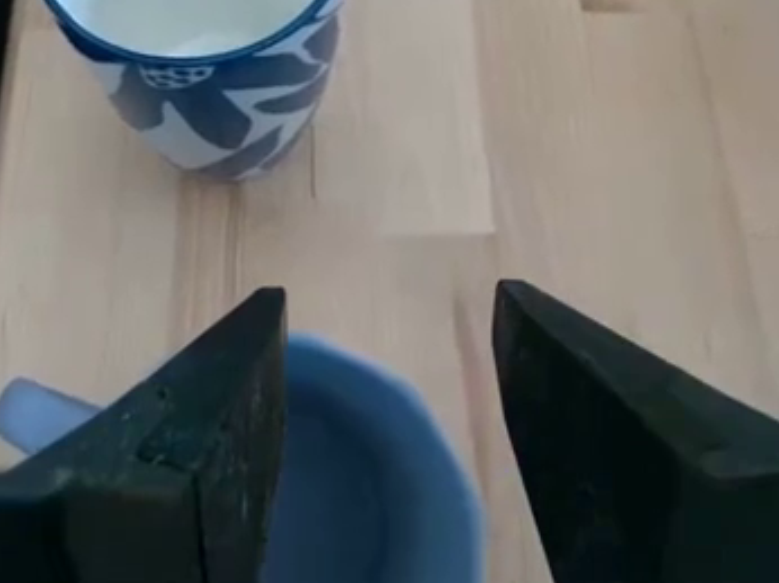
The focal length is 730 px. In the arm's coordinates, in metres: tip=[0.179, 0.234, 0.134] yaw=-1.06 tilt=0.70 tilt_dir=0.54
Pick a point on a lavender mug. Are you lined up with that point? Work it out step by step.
Lavender mug: pixel (359, 467)
Where the gripper would land if lowered straight down: (376, 362)
Gap right in the image ≈ -0.002 m
Gap up in the image ≈ -0.024 m
Image right, in the arm's axes = (cos(yaw), sin(yaw)) = (cos(-1.06), sin(-1.06)) = (0.489, -0.872)
Image up, in the arm's axes = (-sin(yaw), cos(yaw)) = (0.872, 0.489)
Move = gap right × image right + gap up × image up = -0.002 × (0.489, -0.872) + (-0.024) × (0.872, 0.489) = (-0.022, -0.010) m
Goal = tip + move = (0.179, 0.234) + (-0.022, -0.010) = (0.157, 0.224) m
Distance to move = √((-0.022)² + (-0.010)²) = 0.024 m
Lined up (within 0.02 m)? 0.024 ≥ 0.02, so no
